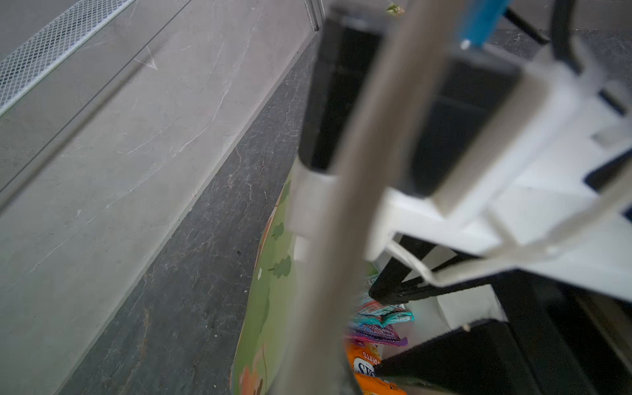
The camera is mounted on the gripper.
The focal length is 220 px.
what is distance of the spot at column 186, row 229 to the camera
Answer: Around 46.0 centimeters.
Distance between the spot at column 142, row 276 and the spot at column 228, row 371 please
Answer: Around 26.6 centimeters.
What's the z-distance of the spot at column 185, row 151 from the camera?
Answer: Around 47.2 centimeters.
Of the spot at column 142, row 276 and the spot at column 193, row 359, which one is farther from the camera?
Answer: The spot at column 142, row 276.
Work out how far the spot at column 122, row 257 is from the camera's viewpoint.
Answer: Around 43.3 centimeters.
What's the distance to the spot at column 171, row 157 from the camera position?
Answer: Around 45.5 centimeters.
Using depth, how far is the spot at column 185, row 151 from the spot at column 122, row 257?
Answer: Around 22.7 centimeters.
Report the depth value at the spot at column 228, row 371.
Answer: Around 31.9 centimeters.
